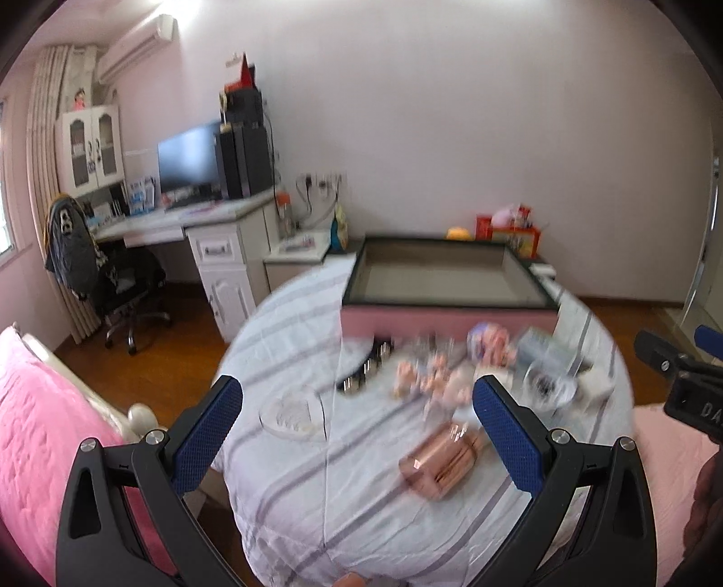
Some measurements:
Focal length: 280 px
Looking at the surface at <244, 454> and the round table near <316, 506>, the camera sits closer to the round table near <316, 506>.
Comparing the pink box near <448, 280> with the white desk near <198, 235>, the object at greater depth is the white desk.
Weighing the rose-gold bottle near <441, 464> against the office chair near <117, 288> for camera distance, the nearer is the rose-gold bottle.
In this image, the depth of the black hair clip near <366, 370> is roughly 29.0cm.
Along the camera's viewing axis, the surface at <137, 302> is 139.6cm out.
The range from the camera to the surface at <222, 221> is 106.5cm.
The nearer to the camera, of the surface at <454, 323> and the surface at <304, 146>, is the surface at <454, 323>.
Looking through the camera, the surface at <260, 394> is about 27.1cm away.
